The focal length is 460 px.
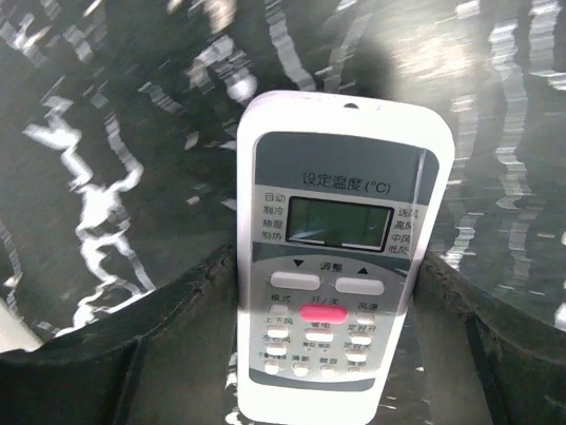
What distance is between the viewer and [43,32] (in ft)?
0.411

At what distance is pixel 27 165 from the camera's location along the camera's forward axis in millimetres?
148

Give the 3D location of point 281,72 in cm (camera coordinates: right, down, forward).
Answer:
(0.0, -4.1, 13.3)

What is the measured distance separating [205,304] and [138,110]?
6.5cm

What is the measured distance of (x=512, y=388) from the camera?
6.4 centimetres

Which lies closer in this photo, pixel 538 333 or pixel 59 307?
pixel 538 333

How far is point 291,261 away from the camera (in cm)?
13.0

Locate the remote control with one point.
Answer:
(344, 170)

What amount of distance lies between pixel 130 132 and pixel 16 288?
0.080 m

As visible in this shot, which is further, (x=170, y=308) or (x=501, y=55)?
(x=501, y=55)

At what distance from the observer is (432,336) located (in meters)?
0.111

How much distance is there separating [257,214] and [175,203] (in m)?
0.046

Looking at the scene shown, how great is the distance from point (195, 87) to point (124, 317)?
0.071 meters

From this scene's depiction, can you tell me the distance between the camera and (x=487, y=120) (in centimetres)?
14.4

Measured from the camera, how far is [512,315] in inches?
3.47

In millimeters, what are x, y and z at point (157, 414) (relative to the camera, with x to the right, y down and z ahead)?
(-20, 33, 77)

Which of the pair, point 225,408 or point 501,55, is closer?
point 501,55

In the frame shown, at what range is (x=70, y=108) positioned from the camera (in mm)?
138
